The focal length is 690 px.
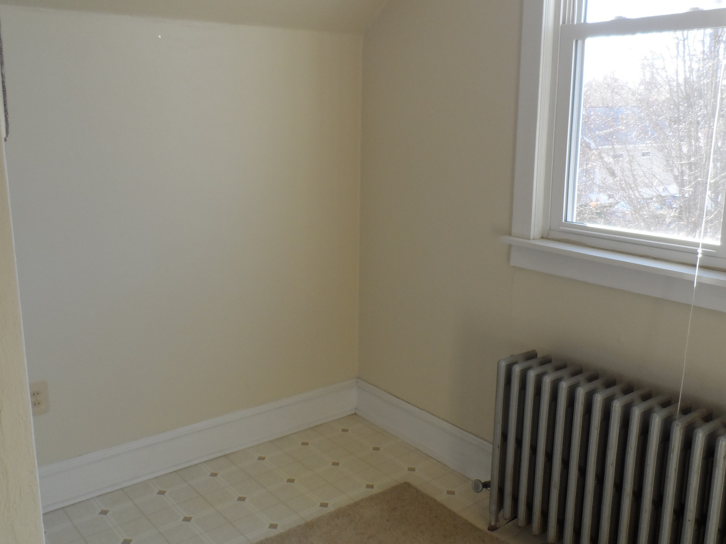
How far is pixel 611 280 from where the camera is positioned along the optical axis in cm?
210

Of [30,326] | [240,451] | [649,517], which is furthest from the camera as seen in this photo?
[240,451]

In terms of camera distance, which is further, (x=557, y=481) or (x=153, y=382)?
(x=153, y=382)

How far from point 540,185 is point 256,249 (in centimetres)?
116

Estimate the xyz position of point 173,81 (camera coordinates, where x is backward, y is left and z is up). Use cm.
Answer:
(-245, 68, 68)

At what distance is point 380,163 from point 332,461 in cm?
124

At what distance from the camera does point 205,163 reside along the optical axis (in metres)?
2.58

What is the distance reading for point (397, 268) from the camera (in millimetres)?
2911

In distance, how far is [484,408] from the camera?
2613 mm

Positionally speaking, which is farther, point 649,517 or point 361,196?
point 361,196

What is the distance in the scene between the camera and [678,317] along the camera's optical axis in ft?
6.42

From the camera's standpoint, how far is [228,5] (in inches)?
96.7

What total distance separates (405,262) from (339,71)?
85 centimetres

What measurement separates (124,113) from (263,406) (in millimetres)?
1327

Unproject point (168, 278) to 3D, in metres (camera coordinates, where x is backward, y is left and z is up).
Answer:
(-2.59, 0.73, -0.02)

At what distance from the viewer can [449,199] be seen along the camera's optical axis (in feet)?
8.57

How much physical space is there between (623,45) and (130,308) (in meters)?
1.88

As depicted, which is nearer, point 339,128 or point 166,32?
point 166,32

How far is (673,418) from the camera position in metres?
1.83

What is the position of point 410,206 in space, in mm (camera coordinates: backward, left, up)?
(-2783, -193, 267)

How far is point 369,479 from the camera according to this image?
105 inches

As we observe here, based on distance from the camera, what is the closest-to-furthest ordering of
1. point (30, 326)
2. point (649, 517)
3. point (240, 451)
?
point (649, 517) → point (30, 326) → point (240, 451)

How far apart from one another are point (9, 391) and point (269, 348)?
207 cm
